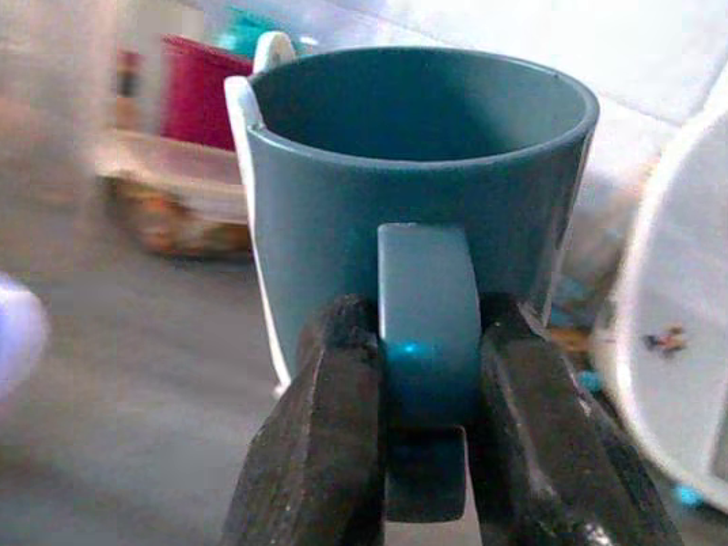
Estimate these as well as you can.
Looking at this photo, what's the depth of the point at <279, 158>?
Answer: about 97 mm
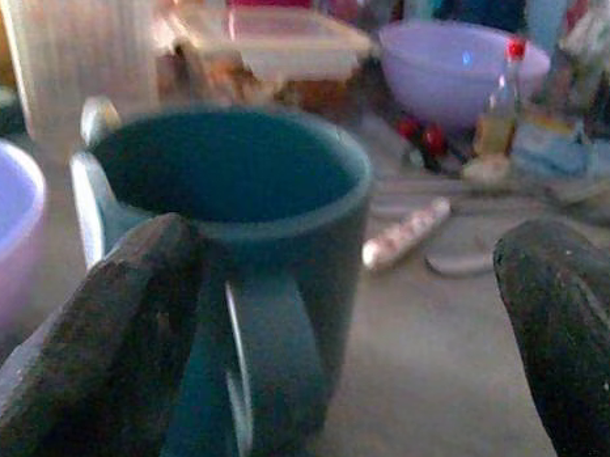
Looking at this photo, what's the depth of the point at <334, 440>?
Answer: about 169 mm
